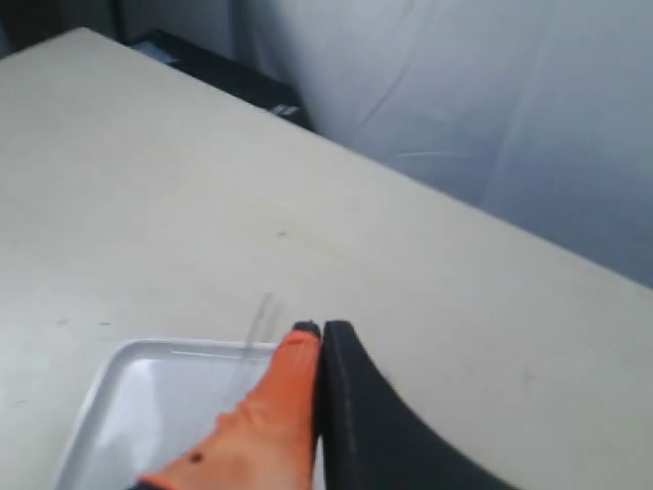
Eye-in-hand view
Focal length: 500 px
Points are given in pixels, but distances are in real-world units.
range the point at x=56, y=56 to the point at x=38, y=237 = 47 centimeters.
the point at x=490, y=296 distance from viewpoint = 55 centimeters.
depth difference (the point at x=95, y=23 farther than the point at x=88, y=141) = 95 centimeters.
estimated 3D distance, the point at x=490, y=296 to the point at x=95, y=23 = 166 centimeters.
